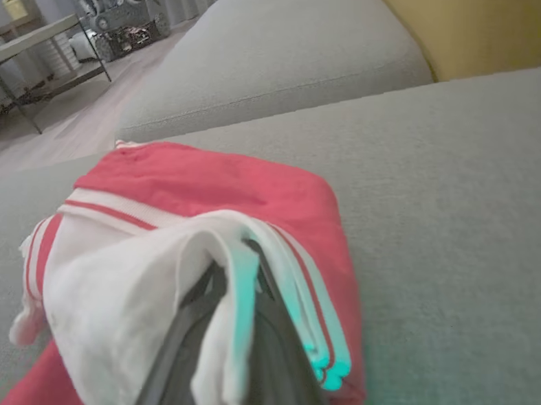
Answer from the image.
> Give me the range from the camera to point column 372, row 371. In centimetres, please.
14.7 cm.
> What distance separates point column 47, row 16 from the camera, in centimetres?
308.7 cm.
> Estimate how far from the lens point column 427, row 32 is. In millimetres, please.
573 mm.
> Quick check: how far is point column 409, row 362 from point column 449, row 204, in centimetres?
10.1 cm.
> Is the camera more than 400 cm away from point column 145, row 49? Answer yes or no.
No.
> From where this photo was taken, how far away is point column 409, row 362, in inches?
5.8 in.
